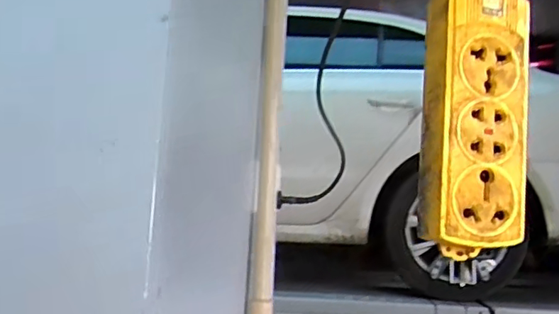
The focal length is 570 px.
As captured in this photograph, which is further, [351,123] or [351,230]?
[351,230]

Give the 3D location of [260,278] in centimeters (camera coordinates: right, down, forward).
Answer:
(-2.7, 17.4, 81.7)

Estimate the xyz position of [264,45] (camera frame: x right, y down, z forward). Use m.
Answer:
(-0.022, -0.172, 0.884)

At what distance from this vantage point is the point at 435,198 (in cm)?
37.0

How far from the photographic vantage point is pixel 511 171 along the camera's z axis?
0.375m

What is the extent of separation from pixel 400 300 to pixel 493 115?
2.206 metres

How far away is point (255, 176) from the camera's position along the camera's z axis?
859mm

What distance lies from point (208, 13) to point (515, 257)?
1.897 metres

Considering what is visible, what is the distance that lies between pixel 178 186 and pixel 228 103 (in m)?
0.146

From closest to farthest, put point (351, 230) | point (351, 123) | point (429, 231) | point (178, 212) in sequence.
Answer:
point (429, 231), point (178, 212), point (351, 123), point (351, 230)

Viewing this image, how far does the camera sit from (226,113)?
0.867 metres

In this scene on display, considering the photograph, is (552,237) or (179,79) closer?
(179,79)

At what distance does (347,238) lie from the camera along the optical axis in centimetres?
247.3

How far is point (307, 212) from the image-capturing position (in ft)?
8.146

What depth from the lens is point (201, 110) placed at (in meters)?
0.863

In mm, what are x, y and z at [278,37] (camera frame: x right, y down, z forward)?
(-2, -183, 881)

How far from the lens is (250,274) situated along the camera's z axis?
0.840m

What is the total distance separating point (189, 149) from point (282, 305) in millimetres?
2098

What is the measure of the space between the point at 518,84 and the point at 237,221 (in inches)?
21.26

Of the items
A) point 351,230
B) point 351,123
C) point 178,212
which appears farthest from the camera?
point 351,230

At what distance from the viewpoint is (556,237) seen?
2.470m

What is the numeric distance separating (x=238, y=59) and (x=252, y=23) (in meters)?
0.061

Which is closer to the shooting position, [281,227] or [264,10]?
[264,10]
